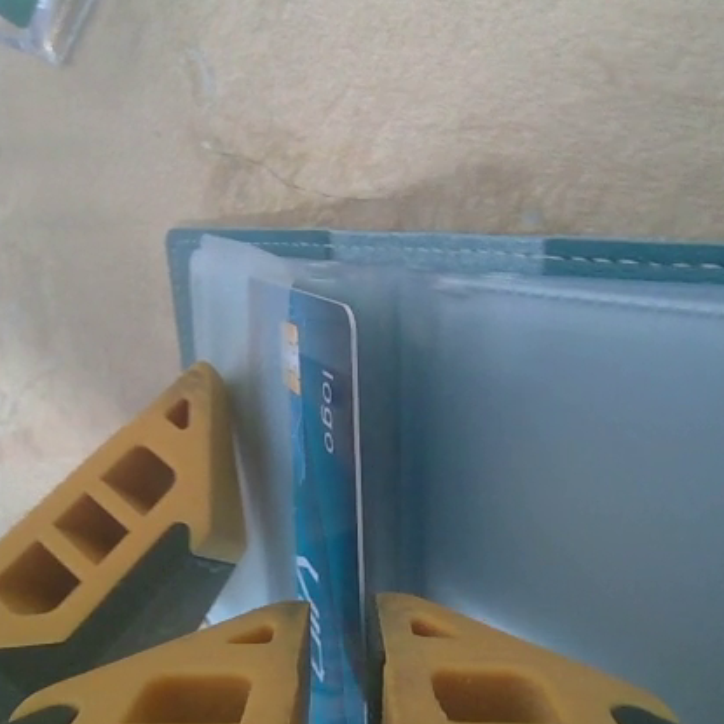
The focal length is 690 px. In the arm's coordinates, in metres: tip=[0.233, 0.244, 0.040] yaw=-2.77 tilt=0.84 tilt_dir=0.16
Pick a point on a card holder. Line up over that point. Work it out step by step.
Card holder: pixel (641, 471)
Going straight down, the gripper lands at: (471, 553)
Gap right in the image ≈ 0.026 m
Gap up in the image ≈ 0.024 m
Image right, in the arm's axes = (cos(yaw), sin(yaw)) = (cos(-2.77), sin(-2.77)) = (-0.932, -0.363)
Image up, in the arm's axes = (-sin(yaw), cos(yaw)) = (0.363, -0.932)
Move = gap right · image right + gap up · image up = 0.026 · (-0.932, -0.363) + 0.024 · (0.363, -0.932) = (-0.016, -0.032) m
Goal = tip + move = (0.233, 0.244) + (-0.016, -0.032) = (0.217, 0.212) m
Length of the move = √((-0.016)² + (-0.032)²) = 0.036 m
Lined up before the move (within 0.02 m)? 0.036 ≥ 0.02, so no
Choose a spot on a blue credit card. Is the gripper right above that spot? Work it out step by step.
Blue credit card: pixel (318, 335)
Going straight down, the gripper lands at: (471, 553)
Gap right in the image ≈ -0.017 m
Gap up in the image ≈ 0.036 m
Image right, in the arm's axes = (cos(yaw), sin(yaw)) = (cos(-2.77), sin(-2.77)) = (-0.932, -0.363)
Image up, in the arm's axes = (-sin(yaw), cos(yaw)) = (0.363, -0.932)
Move = gap right · image right + gap up · image up = -0.017 · (-0.932, -0.363) + 0.036 · (0.363, -0.932) = (0.029, -0.027) m
Goal = tip + move = (0.233, 0.244) + (0.029, -0.027) = (0.262, 0.217) m
Length of the move = √(0.029² + (-0.027)²) = 0.040 m
Lined up (within 0.02 m)? 0.040 ≥ 0.02, so no
